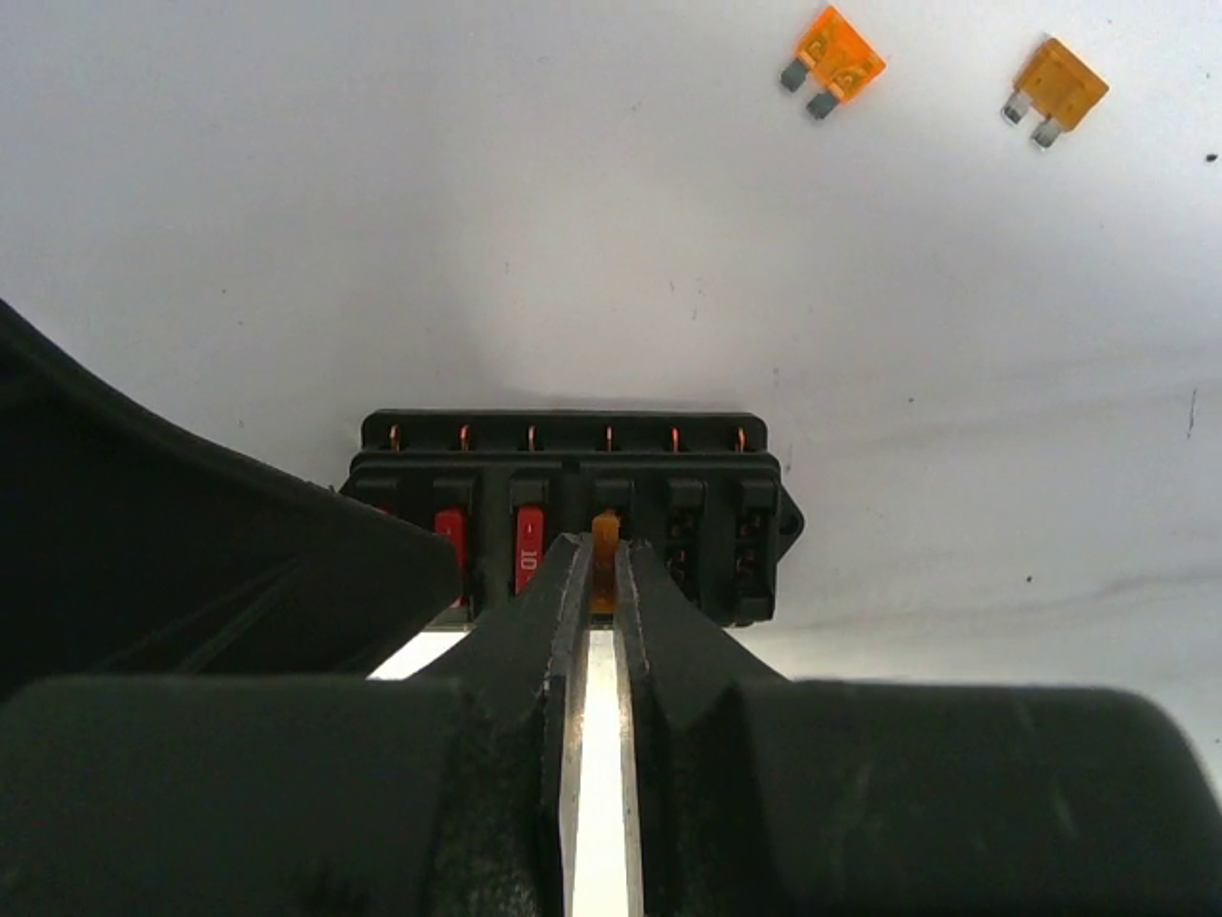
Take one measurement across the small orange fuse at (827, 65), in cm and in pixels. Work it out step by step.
Physical size ≈ 1.8 cm
Edge pixels: (802, 38), (854, 94)
Size in pixels = √((854 − 802)² + (94 − 38)²) = 76 px
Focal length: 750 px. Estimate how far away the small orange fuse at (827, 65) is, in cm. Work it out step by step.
Distance from the camera = focal length × physical size ÷ size in pixels = 750 × 1.8 ÷ 76 = 17.8 cm
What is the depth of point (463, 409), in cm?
18.2
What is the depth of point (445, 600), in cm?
14.8
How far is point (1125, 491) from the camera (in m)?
0.197
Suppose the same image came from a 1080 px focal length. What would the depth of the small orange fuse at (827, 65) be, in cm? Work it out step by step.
Distance from the camera = focal length × physical size ÷ size in pixels = 1080 × 1.8 ÷ 76 = 25.6 cm
